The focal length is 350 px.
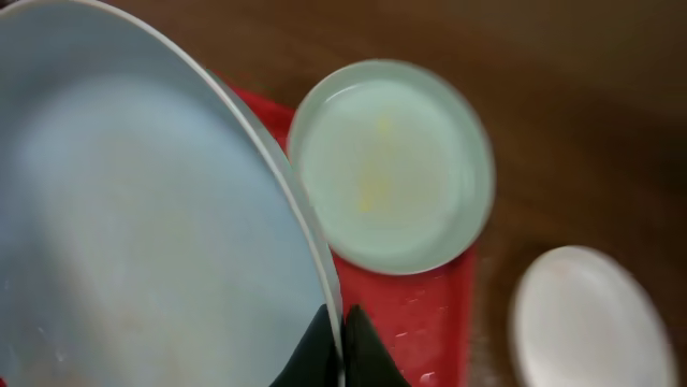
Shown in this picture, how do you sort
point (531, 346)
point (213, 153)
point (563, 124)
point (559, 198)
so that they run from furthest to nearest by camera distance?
point (563, 124), point (559, 198), point (531, 346), point (213, 153)

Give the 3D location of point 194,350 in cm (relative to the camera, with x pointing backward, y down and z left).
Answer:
(-12.9, 5.9, 5.4)

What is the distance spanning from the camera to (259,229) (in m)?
0.114

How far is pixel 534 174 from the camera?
39.4 centimetres

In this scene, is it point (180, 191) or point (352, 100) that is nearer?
point (180, 191)

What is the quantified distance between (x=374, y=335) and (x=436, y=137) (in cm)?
28.3

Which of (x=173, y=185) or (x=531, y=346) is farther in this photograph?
(x=531, y=346)

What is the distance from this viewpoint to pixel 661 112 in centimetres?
53.7

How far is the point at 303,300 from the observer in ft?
0.360

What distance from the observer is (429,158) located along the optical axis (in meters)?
0.329

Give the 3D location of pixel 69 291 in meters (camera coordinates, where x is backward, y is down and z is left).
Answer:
(-0.138, 0.040, 0.109)

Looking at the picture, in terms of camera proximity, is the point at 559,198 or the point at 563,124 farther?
the point at 563,124

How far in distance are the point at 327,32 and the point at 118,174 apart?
0.297 m

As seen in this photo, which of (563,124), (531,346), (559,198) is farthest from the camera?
(563,124)

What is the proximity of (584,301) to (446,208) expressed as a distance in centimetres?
17.1

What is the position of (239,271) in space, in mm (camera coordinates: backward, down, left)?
(-119, 27, 34)

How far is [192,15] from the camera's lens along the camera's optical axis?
321 millimetres

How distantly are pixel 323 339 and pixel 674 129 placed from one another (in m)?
0.705

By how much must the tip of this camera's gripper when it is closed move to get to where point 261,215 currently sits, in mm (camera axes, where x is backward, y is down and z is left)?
(-18, -27, 25)

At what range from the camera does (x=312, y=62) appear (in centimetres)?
34.7

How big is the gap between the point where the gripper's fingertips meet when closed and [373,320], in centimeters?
19.0

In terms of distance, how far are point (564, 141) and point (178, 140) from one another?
46.2 centimetres

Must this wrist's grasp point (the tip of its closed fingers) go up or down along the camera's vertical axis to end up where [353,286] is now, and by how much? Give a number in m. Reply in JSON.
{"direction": "down", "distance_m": 0.040}

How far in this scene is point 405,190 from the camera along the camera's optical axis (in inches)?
12.41

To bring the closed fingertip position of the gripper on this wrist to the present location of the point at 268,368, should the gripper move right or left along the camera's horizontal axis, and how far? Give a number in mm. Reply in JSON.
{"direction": "left", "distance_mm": 25}

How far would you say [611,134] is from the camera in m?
0.473

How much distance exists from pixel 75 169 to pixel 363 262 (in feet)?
0.646
